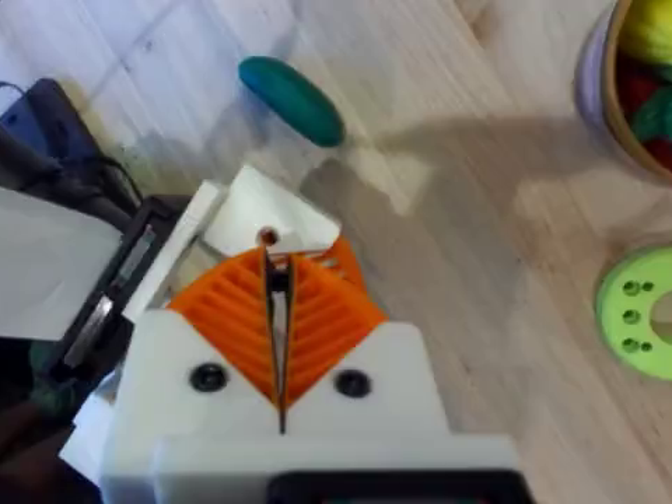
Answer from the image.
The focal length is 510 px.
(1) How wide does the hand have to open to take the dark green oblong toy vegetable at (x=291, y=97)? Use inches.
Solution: approx. 1.2 inches
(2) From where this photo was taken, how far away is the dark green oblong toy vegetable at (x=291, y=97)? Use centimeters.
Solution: approx. 35.6 centimeters
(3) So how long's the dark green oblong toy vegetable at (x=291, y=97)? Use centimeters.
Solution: approx. 9.1 centimeters
